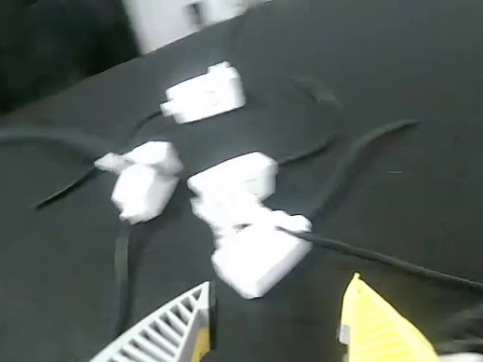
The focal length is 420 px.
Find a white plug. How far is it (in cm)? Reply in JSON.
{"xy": [207, 95], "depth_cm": 33.8}
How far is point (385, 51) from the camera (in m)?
0.371
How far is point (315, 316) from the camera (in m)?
0.231
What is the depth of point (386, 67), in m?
0.358
